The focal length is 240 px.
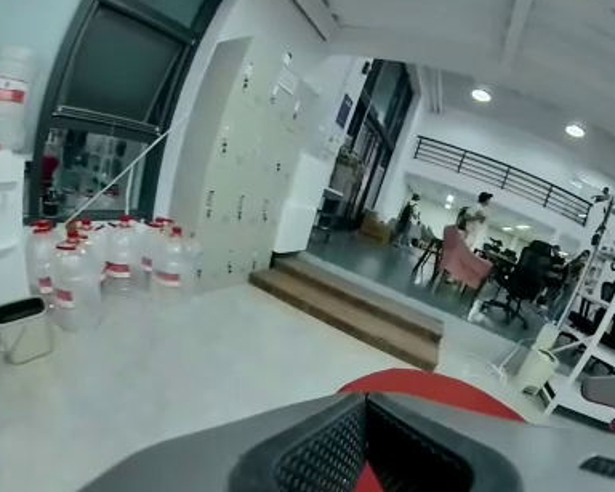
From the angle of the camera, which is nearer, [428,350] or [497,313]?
[428,350]

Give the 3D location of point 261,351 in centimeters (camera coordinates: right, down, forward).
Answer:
(-28.0, 60.1, 132.7)

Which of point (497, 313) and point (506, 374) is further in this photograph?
point (497, 313)

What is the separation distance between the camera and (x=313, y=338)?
1.573 meters

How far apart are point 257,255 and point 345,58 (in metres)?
2.704

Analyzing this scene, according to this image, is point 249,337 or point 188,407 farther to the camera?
point 249,337

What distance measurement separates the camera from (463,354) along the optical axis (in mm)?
1708

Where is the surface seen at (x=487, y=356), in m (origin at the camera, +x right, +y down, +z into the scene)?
(1.625, 1.003, 1.660)

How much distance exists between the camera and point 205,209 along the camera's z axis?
1.588 m

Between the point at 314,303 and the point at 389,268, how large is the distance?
1502 millimetres

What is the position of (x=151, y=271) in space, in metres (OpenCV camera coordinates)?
(-1.025, 0.142, 1.500)

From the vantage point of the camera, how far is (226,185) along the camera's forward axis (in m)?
1.662

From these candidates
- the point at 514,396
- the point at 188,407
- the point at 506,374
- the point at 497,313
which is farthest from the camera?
the point at 497,313

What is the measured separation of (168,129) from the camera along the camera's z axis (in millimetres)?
1750

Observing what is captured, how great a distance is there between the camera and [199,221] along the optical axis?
158.0 centimetres

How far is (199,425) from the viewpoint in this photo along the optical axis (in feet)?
2.553

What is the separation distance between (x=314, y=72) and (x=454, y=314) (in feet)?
9.676

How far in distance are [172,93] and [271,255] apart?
1.598m

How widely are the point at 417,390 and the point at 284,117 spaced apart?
199.0 cm

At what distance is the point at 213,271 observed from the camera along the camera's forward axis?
1.804m

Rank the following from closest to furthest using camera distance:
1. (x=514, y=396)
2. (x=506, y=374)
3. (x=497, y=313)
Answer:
(x=514, y=396) → (x=506, y=374) → (x=497, y=313)

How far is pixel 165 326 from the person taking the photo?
1.300m

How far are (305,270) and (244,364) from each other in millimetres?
1261
